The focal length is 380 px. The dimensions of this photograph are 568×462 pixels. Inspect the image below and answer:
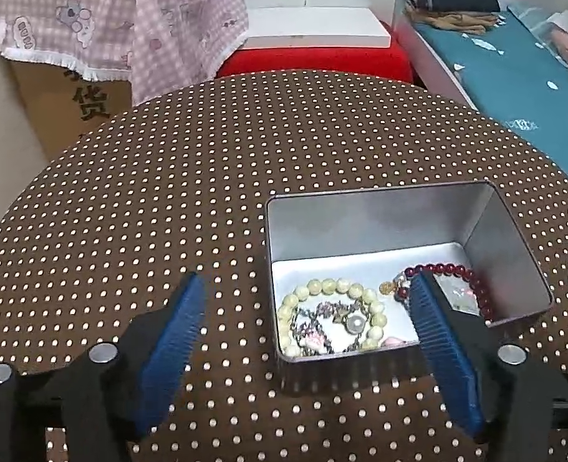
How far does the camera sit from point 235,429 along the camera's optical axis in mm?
199

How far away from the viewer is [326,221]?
0.234 m

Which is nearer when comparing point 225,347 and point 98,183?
point 225,347

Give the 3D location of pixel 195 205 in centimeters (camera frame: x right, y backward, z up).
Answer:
(-7.0, -30.1, 1.9)

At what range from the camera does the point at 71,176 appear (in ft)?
1.057

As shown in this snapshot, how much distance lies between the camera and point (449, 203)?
0.757 ft

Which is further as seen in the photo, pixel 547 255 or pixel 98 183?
pixel 98 183

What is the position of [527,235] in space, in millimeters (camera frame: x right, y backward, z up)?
(201, -275, -10)

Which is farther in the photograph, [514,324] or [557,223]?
[557,223]

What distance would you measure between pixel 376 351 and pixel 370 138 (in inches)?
9.52

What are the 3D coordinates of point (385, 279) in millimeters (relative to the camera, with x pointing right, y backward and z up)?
(69, -256, -34)

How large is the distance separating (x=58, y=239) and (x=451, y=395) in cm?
30.0

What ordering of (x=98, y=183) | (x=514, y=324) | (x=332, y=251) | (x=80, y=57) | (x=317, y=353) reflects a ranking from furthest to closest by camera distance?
1. (x=80, y=57)
2. (x=98, y=183)
3. (x=332, y=251)
4. (x=317, y=353)
5. (x=514, y=324)

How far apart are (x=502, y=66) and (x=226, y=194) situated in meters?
1.157

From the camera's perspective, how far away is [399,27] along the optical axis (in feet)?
4.523

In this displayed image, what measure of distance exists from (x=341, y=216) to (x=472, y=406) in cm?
17.0

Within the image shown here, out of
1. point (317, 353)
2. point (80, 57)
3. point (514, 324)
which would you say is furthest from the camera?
point (80, 57)

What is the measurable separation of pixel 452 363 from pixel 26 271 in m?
0.301

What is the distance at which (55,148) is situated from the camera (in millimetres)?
988

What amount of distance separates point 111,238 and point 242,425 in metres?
0.172

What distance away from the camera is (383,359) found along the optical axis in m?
0.168

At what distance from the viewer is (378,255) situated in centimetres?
26.7

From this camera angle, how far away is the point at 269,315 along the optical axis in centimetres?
24.4
